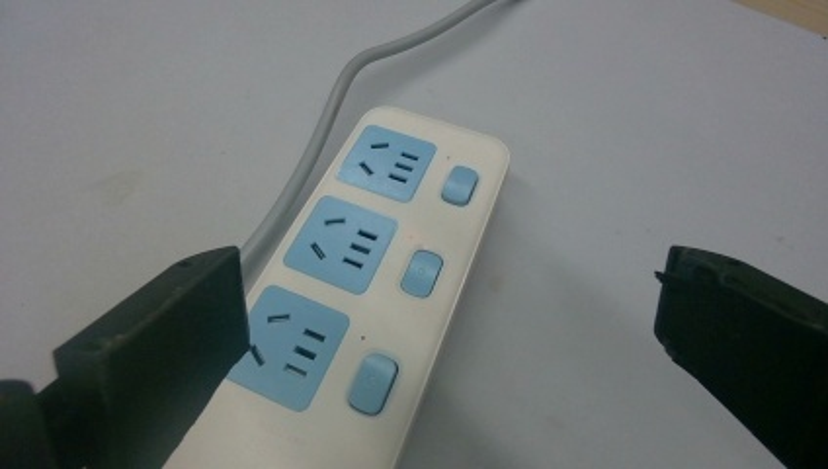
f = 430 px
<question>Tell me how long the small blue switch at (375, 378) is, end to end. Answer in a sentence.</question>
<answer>A ruler laid along the small blue switch at (375, 378) would read about 1.8 centimetres.</answer>
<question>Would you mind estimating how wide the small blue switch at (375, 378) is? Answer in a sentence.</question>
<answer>The span of the small blue switch at (375, 378) from edge to edge is 1.2 centimetres.</answer>
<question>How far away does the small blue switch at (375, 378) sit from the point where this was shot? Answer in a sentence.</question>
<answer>From the viewpoint of this photo, the small blue switch at (375, 378) is 13.5 centimetres away.</answer>
